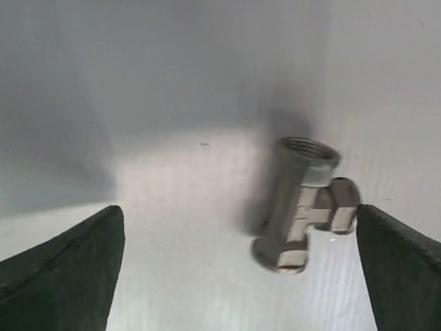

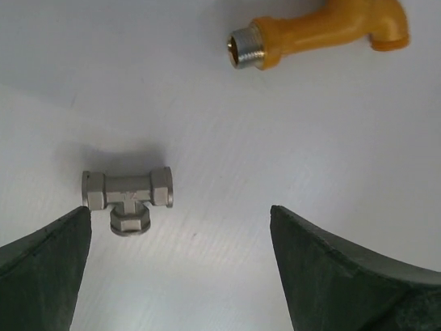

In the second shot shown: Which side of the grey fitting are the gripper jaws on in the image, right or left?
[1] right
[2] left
[1]
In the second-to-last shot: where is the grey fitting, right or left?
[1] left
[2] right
[2]
